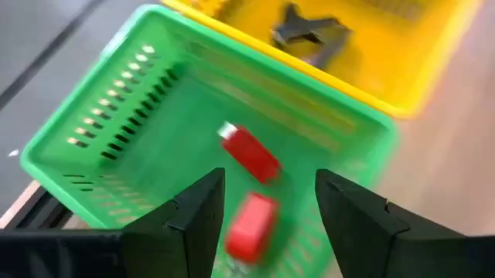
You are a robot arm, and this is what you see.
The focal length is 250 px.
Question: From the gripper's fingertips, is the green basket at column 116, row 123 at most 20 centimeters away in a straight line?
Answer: Yes

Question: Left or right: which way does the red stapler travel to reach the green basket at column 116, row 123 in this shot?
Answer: left

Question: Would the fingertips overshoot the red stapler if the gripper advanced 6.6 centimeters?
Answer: Yes

